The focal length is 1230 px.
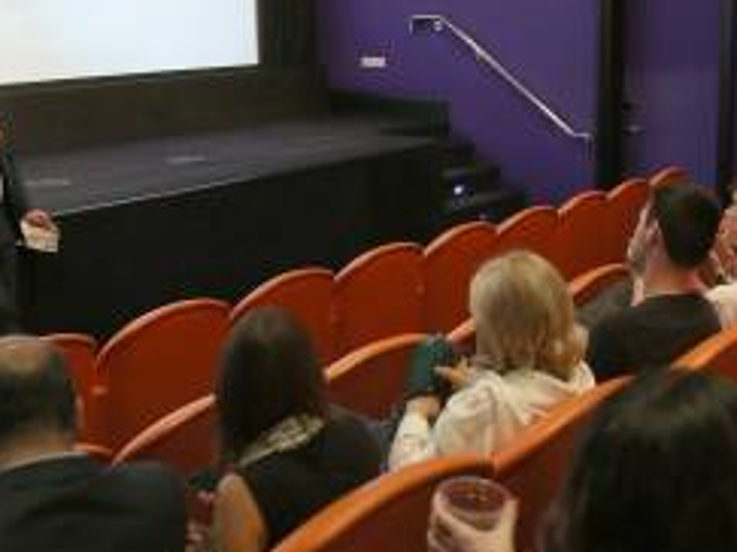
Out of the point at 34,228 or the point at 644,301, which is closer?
the point at 644,301

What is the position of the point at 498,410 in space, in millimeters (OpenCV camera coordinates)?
(250, 259, 2349)

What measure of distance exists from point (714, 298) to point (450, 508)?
179cm

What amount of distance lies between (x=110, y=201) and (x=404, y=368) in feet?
9.32

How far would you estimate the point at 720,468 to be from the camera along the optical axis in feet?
3.75

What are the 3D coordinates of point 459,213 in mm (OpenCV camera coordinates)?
(615, -416, 8258)

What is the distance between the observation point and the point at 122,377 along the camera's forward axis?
3.72m

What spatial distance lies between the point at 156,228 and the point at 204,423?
126 inches

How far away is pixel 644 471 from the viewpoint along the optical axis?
1151 mm

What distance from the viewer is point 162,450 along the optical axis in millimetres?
2642

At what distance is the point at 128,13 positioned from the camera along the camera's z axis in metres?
7.83

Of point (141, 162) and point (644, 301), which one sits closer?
point (644, 301)

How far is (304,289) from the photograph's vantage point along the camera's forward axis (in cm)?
413

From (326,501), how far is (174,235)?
12.8ft

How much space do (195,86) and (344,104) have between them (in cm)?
140

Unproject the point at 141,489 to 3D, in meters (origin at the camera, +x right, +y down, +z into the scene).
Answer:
(-0.33, 0.32, 1.90)

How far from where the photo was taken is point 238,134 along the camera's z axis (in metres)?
8.31

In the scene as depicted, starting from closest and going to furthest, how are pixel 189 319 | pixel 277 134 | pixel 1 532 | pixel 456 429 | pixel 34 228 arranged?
pixel 1 532 < pixel 456 429 < pixel 189 319 < pixel 34 228 < pixel 277 134

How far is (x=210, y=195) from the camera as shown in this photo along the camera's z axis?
6031 millimetres

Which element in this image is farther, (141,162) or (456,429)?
(141,162)

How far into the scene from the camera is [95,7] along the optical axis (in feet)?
25.0

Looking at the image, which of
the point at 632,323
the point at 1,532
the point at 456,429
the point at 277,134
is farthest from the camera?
the point at 277,134

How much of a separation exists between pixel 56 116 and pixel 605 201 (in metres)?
3.40
